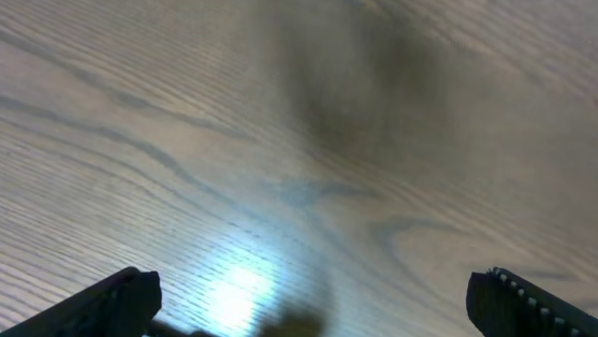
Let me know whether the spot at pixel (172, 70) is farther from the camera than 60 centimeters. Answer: No
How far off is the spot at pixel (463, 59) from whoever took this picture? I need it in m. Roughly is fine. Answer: 0.37 meters
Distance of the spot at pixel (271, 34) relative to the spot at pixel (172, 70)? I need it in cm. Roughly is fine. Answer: 11 centimeters
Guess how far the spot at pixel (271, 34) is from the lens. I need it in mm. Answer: 372 millimeters
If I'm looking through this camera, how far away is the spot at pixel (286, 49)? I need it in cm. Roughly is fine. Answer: 37 centimeters
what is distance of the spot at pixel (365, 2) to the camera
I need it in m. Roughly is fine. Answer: 0.38 meters
